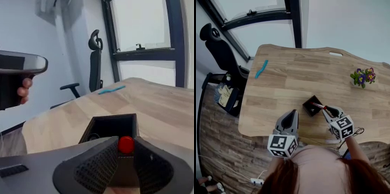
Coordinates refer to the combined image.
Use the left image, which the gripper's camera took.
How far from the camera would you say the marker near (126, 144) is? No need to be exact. 10 cm
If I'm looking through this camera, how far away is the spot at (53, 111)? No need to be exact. 59 cm
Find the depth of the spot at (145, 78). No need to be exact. 103 cm
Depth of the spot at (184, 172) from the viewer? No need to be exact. 4 cm
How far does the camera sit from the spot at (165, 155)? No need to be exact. 6 cm
